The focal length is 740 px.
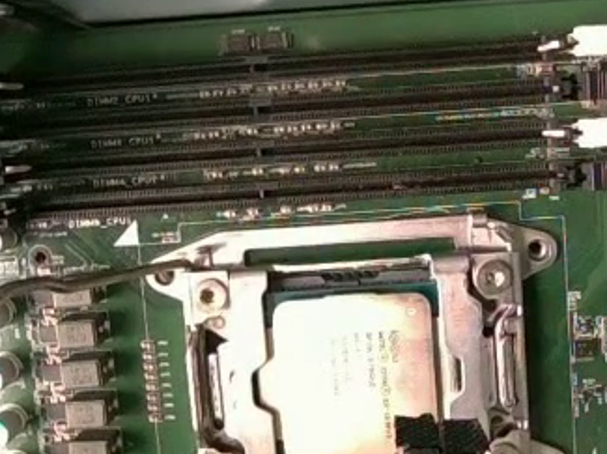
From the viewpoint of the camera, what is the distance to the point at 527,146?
17.5cm

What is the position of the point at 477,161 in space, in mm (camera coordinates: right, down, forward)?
(43, -16, 178)

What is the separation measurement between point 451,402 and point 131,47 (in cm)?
11.8

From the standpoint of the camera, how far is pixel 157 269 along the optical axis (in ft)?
0.63

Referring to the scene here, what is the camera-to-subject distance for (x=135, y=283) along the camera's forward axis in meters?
0.20

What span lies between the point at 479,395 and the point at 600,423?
0.03 m

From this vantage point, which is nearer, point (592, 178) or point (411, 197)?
point (592, 178)

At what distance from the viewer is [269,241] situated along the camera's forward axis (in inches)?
7.41

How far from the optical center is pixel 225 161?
18.7 cm

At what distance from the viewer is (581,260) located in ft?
0.59

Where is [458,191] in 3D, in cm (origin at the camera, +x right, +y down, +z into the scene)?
(3.8, -0.9, 17.9)

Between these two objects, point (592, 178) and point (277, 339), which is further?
point (277, 339)

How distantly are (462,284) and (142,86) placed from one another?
9.3 centimetres

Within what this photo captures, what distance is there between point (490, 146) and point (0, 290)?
0.13 m

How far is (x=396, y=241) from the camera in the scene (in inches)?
7.23

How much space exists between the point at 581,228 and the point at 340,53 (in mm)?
74

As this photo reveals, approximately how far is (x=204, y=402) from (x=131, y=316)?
29mm

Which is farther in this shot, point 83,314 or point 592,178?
point 83,314

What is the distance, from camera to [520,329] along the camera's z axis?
17.9 cm

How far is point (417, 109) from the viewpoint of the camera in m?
0.18

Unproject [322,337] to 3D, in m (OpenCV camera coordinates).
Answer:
(0.005, 0.026, 0.183)
